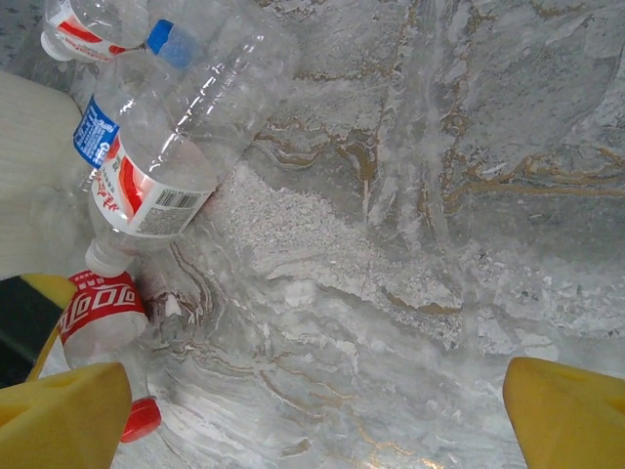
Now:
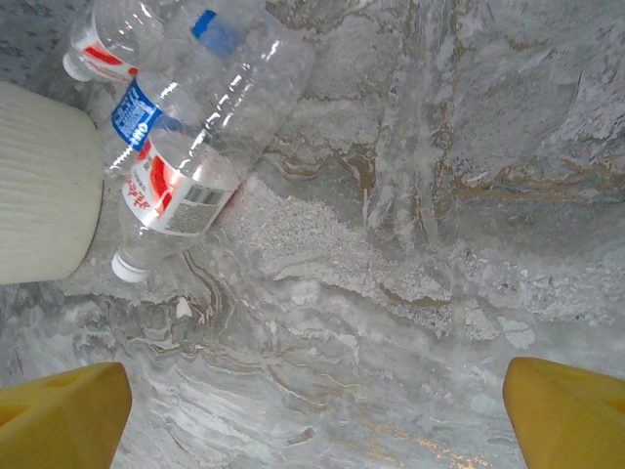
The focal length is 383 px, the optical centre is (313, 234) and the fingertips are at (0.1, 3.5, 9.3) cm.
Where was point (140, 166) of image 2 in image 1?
[109, 165]
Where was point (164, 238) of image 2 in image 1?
[136, 241]
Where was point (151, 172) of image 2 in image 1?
[120, 173]
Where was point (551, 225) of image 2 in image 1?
[581, 225]
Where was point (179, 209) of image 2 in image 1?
[150, 213]
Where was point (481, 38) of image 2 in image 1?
[502, 5]
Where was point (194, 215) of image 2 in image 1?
[168, 218]
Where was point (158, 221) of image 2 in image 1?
[128, 224]
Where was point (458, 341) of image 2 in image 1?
[469, 354]
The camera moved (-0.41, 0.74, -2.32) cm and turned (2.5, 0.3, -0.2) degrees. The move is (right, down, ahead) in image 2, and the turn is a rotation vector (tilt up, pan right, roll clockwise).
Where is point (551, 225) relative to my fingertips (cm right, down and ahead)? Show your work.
Match in image 1: (581, 225)
Lens distortion: small
With the camera's turn undone = (581, 225) rotated by (-2.5, -0.3, 0.2) degrees = (578, 243)
Disparity in x = 578 − 551 = 27 px
Pixels from centre = 578 − 313 = 265 px
Depth = (focal length × move right − pixels from centre × move ahead) / disparity = (383 × (-0.41) − 265 × (-2.32)) / 27 = (-157.03 − (-614.8)) / 27 = 457.77 / 27 = 17.0 cm
Right of the camera = (x − centre x) × depth / focal length = (551 − 313) × 17.0 / 383 = 10.6 cm
Down from the camera = (y − centre y) × depth / focal length = (225 − 234) × 17.0 / 383 = -0.4 cm
Offset = (right, down, depth) − fingertips = (10.6, -0.4, 17.0) − (0.1, 3.5, 9.3) = (10.5, -3.9, 7.7) cm
Between the fingers? no
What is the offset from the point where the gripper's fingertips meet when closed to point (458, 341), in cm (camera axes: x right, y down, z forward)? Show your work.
Match in image 1: (469, 354)
Lens distortion: small
With the camera's turn undone = (469, 354) rotated by (-2.5, -0.3, 0.2) degrees = (469, 373)
Disparity in y = 373 − 341 = 32 px
Pixels from centre = 373 − 234 = 139 px
Depth = (focal length × move down − pixels from centre × move ahead) / disparity = (383 × 0.74 − 139 × (-2.32)) / 32 = (283.42 − (-322.48)) / 32 = 605.9 / 32 = 18.9 cm
Right of the camera = (x − centre x) × depth / focal length = (458 − 313) × 18.9 / 383 = 7.2 cm
Down from the camera = (y − centre y) × depth / focal length = (341 − 234) × 18.9 / 383 = 5.3 cm
Offset = (right, down, depth) − fingertips = (7.2, 5.3, 18.9) − (0.1, 3.5, 9.3) = (7.1, 1.8, 9.6) cm
Between the fingers? no
